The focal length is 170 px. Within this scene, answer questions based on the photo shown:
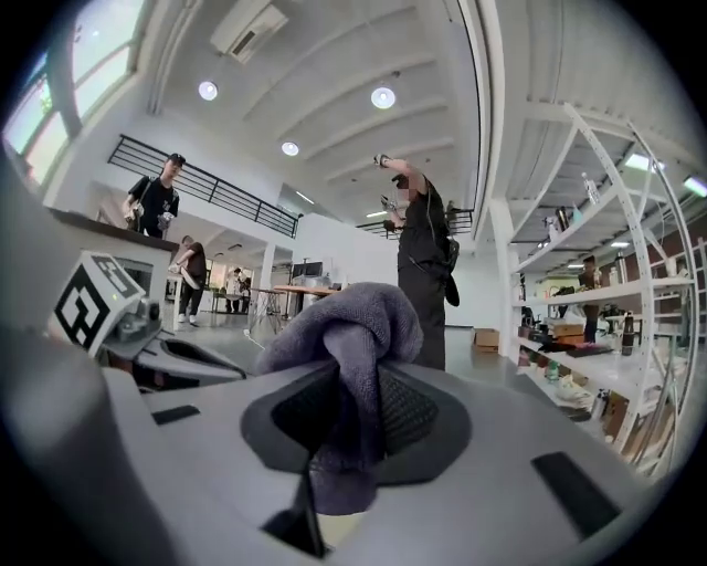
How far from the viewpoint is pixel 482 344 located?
199.1 cm

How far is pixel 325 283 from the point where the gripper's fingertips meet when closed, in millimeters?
2605

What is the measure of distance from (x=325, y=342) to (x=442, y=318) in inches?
40.14

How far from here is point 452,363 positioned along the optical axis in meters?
1.65

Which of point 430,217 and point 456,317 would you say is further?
point 456,317

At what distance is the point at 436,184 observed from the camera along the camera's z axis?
5706 millimetres

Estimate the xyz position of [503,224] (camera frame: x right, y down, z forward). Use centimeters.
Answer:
(215.9, -76.3, 190.2)

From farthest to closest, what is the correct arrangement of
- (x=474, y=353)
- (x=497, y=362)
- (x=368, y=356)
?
(x=474, y=353)
(x=497, y=362)
(x=368, y=356)

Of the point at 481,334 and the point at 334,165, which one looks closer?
the point at 481,334

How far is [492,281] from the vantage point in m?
4.49

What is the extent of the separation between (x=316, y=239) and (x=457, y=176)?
563.3 cm

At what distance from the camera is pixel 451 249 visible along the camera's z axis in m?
1.05

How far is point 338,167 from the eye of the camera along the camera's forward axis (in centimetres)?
550.4

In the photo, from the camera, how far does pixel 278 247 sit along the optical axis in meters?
5.32

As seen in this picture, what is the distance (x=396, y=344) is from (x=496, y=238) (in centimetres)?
292.3

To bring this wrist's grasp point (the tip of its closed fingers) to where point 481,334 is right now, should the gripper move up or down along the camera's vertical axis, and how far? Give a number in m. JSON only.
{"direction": "down", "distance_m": 0.787}

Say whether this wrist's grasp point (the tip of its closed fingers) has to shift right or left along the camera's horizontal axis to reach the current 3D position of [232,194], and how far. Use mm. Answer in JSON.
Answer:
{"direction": "left", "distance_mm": 3473}

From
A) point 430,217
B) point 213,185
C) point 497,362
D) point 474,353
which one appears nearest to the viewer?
point 430,217

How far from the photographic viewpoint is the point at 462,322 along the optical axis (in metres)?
4.75

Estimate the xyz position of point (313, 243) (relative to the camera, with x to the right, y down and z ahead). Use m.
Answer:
(-1.287, -1.037, 5.014)

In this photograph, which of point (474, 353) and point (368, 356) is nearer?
point (368, 356)

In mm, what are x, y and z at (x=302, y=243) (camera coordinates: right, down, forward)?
(-1726, -1100, 5271)

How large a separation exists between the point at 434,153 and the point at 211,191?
6854 millimetres

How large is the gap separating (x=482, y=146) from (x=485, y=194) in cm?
98.3

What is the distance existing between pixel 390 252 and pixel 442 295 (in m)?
2.94

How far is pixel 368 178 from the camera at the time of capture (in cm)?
594.7

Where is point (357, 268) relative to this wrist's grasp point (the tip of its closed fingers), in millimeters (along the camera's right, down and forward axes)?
(68, -281, 3975)
